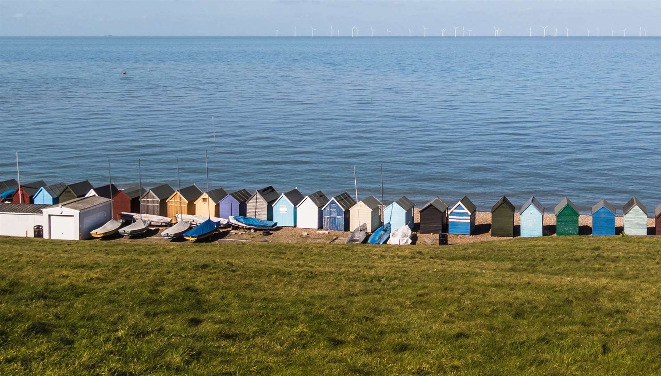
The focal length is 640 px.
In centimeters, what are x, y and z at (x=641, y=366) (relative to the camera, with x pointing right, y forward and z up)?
(748, 1548, -430)

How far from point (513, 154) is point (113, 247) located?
51.5m

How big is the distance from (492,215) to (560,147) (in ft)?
133

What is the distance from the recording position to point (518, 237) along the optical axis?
3934 centimetres

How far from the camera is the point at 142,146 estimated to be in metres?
78.4

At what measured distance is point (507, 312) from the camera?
1961 cm

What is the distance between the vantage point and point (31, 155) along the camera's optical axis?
7256 centimetres

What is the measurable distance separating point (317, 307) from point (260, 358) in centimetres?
432

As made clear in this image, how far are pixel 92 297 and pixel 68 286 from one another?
1.25 metres

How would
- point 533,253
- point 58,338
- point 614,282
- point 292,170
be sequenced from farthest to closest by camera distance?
1. point 292,170
2. point 533,253
3. point 614,282
4. point 58,338

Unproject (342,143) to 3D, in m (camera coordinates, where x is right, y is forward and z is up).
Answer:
(1.44, 79.69, 5.45)

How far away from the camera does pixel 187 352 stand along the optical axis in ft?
50.1

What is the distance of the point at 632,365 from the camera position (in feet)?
51.1

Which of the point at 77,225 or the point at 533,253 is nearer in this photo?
the point at 533,253

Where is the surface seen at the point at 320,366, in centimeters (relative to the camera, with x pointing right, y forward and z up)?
(-22, 1502, -417)

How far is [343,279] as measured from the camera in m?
23.4

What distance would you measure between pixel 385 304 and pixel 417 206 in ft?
102

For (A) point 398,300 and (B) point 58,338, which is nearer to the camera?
(B) point 58,338

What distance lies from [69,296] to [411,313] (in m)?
10.0

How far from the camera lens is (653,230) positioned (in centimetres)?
3975

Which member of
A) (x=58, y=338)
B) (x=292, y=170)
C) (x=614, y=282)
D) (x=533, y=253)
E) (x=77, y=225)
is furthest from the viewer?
(x=292, y=170)

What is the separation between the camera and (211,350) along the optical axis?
15.6 metres

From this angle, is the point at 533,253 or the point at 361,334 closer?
the point at 361,334
